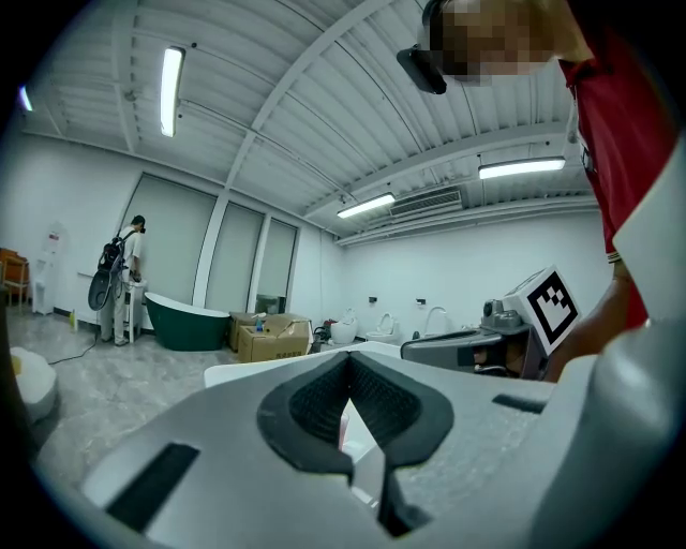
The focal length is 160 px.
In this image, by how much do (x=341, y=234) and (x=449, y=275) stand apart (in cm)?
305.3

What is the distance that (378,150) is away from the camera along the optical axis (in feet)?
6.363

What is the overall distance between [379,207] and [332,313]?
3.079 m

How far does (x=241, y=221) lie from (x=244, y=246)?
1.780 ft

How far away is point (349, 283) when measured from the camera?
15.358 feet

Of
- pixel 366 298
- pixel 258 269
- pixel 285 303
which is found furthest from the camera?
pixel 366 298

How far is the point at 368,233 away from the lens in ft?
13.212

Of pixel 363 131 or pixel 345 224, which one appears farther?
pixel 345 224

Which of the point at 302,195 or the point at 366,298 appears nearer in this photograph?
the point at 302,195

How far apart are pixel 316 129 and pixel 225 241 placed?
262.6 cm

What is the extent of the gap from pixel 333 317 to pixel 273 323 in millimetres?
2563

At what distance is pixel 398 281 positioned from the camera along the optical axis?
372.6 centimetres

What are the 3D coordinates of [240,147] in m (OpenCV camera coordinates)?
(-1.464, -1.780, 1.696)

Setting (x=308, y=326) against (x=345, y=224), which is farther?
(x=345, y=224)

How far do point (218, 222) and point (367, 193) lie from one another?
2.970 metres

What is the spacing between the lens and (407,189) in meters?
2.670

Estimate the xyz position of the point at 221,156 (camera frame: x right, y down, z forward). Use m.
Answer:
(-2.074, -1.984, 1.964)

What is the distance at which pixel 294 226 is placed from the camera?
395.2cm

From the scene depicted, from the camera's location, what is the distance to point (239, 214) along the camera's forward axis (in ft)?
9.810

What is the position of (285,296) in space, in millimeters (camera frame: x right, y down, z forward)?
(-1425, 549, 3749)

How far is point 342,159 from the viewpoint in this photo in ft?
7.124

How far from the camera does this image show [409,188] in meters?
2.636

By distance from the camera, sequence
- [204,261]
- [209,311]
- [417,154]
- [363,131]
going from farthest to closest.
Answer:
[204,261] → [209,311] → [417,154] → [363,131]
